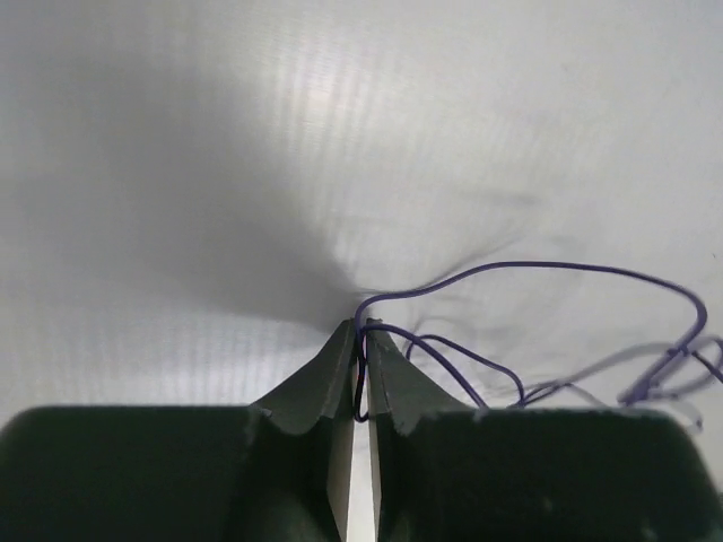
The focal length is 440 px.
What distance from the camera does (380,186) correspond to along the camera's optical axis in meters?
0.129

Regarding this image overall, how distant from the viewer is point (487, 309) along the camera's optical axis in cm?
17.0

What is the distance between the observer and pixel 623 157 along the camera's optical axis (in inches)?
6.18

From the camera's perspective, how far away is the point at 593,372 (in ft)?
0.713

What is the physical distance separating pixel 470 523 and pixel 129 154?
0.106m

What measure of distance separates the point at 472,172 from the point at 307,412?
0.312 feet

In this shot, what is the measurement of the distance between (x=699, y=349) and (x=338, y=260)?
0.229 meters

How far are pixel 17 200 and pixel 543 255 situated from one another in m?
0.161

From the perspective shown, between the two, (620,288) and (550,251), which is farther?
(620,288)

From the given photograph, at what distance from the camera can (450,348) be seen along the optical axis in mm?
172

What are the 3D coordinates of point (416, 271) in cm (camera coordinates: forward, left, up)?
(14.9, -1.7, 0.2)

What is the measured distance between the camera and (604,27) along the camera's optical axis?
0.427 feet

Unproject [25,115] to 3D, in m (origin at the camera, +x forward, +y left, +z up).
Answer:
(0.092, 0.071, 0.034)

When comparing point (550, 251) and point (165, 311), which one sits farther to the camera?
point (550, 251)

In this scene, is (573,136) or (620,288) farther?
(620,288)

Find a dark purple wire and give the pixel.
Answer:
[532, 264]

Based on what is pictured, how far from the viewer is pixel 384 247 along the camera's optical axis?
0.140 metres

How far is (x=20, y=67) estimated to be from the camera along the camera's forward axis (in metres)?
0.088
